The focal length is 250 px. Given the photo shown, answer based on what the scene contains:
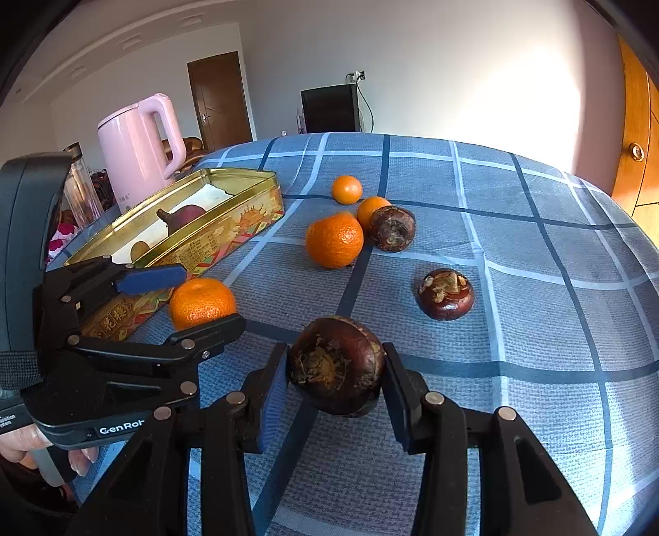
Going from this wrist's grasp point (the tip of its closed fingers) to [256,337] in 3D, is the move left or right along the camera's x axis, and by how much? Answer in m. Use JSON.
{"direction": "left", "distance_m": 0.052}

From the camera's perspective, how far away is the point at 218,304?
5.79 inches

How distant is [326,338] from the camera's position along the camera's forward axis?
0.102m

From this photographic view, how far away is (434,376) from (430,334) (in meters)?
0.031

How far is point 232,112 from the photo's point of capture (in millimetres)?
3279

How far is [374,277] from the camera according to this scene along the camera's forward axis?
0.195 meters

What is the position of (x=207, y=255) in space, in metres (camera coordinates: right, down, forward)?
(-0.119, -0.027, 0.220)

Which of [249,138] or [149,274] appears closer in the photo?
[149,274]

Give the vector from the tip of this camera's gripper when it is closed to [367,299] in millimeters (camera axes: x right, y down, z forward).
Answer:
(23, -25, 49)

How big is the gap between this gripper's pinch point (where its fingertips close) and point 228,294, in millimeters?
81

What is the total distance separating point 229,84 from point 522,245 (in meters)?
4.655

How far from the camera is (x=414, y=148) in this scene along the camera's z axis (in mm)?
324

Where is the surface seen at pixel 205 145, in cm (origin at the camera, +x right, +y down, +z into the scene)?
(-210.7, -229.4, 336.4)

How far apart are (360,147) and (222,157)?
27.5 centimetres

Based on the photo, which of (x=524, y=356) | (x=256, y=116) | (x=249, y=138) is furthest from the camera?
(x=249, y=138)

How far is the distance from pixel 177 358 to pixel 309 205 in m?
0.247

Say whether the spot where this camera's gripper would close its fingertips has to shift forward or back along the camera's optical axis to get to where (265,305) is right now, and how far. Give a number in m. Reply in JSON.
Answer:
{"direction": "forward", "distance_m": 0.053}

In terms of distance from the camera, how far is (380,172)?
32.7cm

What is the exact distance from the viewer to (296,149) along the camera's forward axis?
0.383m

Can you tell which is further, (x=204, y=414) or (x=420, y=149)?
(x=420, y=149)

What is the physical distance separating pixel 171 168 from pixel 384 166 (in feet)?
1.229

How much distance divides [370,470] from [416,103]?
1.649 meters

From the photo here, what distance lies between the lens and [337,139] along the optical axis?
1.207 ft

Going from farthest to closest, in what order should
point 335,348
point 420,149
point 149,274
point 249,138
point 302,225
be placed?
point 249,138 > point 420,149 > point 302,225 > point 149,274 > point 335,348

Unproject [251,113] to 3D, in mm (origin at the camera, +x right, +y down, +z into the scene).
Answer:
(-1364, -2875, 3411)

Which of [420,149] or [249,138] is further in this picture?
[249,138]

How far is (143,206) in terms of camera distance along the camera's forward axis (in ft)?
0.945
